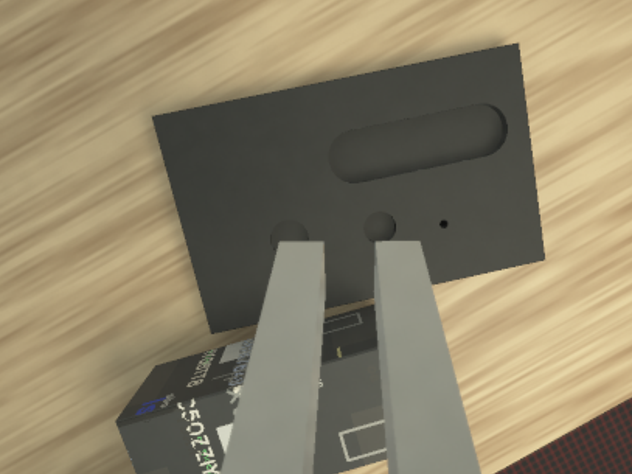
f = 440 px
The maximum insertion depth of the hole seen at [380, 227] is 0.5 cm.
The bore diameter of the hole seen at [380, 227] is 1.6 cm.
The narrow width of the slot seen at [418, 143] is 2.5 cm.
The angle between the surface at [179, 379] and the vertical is 0 deg.
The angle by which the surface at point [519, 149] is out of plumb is 90 deg.
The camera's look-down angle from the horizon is 80 deg.
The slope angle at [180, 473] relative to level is 0 deg.
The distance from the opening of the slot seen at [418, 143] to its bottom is 0.6 cm.
